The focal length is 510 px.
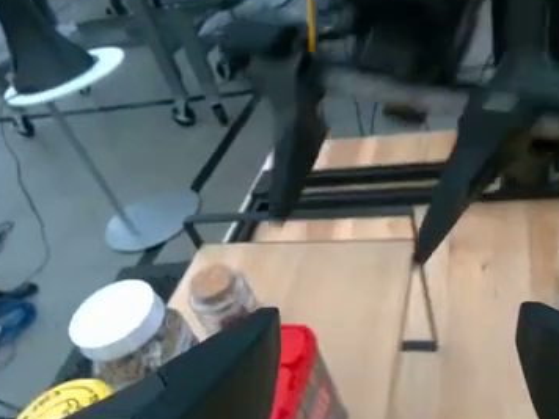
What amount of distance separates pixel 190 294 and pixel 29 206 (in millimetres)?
2518

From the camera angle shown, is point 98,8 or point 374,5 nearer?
point 374,5

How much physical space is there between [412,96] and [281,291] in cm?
20.2

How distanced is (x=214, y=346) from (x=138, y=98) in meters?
3.343

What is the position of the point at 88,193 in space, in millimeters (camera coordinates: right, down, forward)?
(-866, -68, 2527)

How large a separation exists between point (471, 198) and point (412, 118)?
0.064 metres

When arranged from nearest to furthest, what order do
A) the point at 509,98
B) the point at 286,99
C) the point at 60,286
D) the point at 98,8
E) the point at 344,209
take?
the point at 509,98, the point at 286,99, the point at 344,209, the point at 60,286, the point at 98,8

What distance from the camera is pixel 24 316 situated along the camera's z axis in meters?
1.902

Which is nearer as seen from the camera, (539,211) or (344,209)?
(539,211)

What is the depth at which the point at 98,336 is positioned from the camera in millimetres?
262

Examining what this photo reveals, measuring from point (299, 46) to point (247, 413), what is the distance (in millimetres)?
214

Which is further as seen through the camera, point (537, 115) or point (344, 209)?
point (344, 209)

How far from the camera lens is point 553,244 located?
1.754 feet

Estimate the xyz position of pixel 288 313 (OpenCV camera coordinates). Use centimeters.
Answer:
(0.8, 7.7, 37.9)

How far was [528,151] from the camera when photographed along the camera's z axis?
9.15 inches

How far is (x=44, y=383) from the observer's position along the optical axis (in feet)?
5.387

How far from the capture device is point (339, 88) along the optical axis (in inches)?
10.62

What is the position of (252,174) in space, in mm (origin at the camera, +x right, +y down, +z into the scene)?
(-108, -147, 2261)

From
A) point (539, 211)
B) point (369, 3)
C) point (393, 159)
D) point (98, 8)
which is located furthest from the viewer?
point (98, 8)

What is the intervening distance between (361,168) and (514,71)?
53.0cm

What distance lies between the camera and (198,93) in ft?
9.420

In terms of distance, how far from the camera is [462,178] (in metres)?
0.216

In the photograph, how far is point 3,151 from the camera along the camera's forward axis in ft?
10.608
